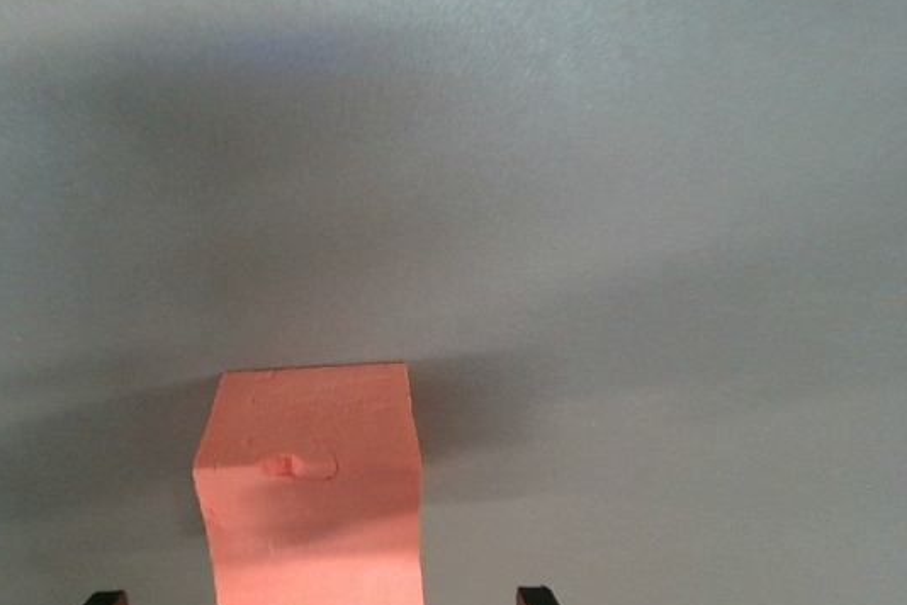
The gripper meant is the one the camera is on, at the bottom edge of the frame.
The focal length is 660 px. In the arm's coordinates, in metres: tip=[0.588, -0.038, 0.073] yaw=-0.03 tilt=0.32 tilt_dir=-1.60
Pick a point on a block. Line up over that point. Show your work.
Block: at (308, 481)
Spot straight below the gripper: (329, 527)
Gap right in the image ≈ -0.005 m
Gap up in the image ≈ 0.016 m
Image right, in the arm's axes = (cos(yaw), sin(yaw)) = (cos(-0.03), sin(-0.03)) = (1.000, -0.030)
Image up, in the arm's axes = (-sin(yaw), cos(yaw)) = (0.030, 1.000)
Move = gap right * image right + gap up * image up = -0.005 * (1.000, -0.030) + 0.016 * (0.030, 1.000) = (-0.005, 0.016) m
New position = tip + move = (0.588, -0.038) + (-0.005, 0.016) = (0.583, -0.022) m
Distance to move = sqrt((-0.005)^2 + 0.016^2) = 0.017 m
Lined up to begin with (within 0.02 m)? 0.017 < 0.02, so yes
